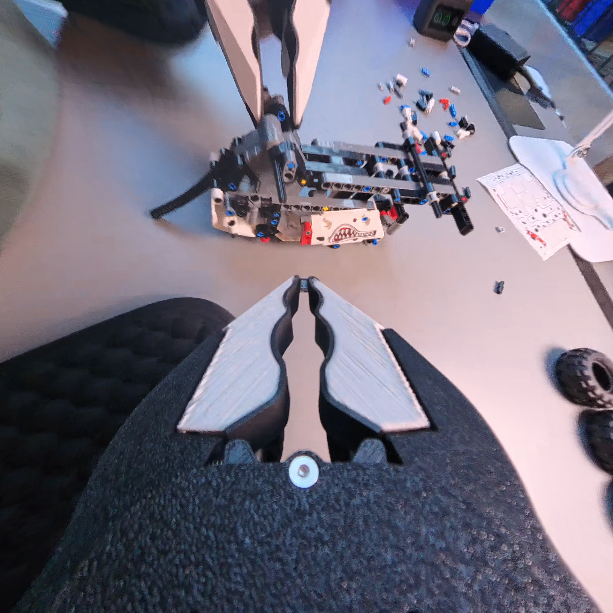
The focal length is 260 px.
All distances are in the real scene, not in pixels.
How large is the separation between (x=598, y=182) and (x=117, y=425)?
691 mm

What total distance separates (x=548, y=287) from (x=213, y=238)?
376 millimetres

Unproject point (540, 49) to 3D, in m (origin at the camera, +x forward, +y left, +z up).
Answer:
(2.628, -2.386, 2.631)

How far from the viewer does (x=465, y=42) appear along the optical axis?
48.5 centimetres

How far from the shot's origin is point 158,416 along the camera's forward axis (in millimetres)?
66

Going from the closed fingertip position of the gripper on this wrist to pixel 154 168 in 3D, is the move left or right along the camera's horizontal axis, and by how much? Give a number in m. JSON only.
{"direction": "left", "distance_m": 0.133}

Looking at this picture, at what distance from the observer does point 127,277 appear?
0.613 feet

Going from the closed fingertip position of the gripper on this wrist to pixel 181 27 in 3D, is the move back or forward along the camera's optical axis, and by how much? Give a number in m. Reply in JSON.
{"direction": "forward", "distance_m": 0.130}

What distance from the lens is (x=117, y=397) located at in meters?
0.14

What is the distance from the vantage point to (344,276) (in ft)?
0.77

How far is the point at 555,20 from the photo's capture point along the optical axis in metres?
3.14

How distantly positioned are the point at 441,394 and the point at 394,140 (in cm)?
35.9

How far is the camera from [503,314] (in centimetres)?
27.0

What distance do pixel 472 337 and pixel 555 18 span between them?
546.9cm

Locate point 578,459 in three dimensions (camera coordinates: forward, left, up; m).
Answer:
(0.231, -0.244, -0.138)

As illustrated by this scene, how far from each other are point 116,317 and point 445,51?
660 mm

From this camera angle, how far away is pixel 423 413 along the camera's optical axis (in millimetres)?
67

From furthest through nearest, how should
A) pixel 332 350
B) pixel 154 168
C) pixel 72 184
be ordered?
pixel 154 168, pixel 72 184, pixel 332 350

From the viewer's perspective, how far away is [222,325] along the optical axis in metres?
0.17

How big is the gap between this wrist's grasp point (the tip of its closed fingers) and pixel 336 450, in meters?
0.12

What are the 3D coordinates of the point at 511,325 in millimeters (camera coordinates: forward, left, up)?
(267, -213, -20)

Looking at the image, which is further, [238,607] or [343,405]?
[343,405]

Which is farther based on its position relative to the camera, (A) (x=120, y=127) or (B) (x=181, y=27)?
(B) (x=181, y=27)

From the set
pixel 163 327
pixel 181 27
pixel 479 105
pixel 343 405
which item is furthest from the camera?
pixel 479 105

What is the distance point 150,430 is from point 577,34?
18.019 ft

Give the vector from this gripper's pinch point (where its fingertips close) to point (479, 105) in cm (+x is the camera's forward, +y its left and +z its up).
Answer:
(26.6, -28.2, 31.4)

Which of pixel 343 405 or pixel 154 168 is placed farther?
pixel 154 168
